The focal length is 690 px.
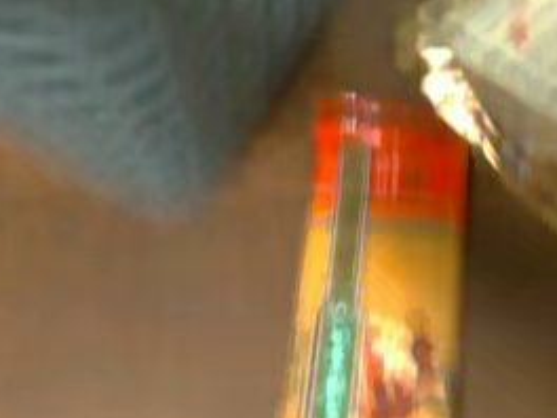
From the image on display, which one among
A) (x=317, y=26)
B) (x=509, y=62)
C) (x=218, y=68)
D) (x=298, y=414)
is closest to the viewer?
(x=218, y=68)

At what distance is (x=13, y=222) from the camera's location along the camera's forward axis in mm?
440

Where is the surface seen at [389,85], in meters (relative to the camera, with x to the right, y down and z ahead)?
(0.071, -0.081, 0.461)

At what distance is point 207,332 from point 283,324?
4.5 centimetres

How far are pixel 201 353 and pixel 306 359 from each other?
0.218 ft

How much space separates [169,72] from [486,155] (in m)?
0.234

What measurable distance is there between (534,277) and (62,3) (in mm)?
310

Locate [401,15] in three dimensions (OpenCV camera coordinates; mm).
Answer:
(83, -132, 481)

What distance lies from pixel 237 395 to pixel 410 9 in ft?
0.933

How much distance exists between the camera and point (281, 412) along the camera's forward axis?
38.0 cm

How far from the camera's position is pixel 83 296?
1.365ft

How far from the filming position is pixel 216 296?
1.346 ft

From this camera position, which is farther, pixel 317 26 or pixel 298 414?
pixel 317 26

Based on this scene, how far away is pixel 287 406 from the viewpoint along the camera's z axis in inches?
14.29

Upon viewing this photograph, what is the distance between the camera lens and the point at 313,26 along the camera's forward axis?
18.23 inches

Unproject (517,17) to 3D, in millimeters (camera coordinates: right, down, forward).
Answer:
(132, -107, 400)

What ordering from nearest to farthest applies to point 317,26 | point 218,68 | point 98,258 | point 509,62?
point 218,68
point 509,62
point 98,258
point 317,26

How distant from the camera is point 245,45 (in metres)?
0.342

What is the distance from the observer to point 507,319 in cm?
39.4

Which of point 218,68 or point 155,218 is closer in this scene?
point 218,68

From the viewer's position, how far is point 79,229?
0.434m

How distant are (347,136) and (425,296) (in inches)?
4.17

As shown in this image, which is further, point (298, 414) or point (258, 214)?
point (258, 214)
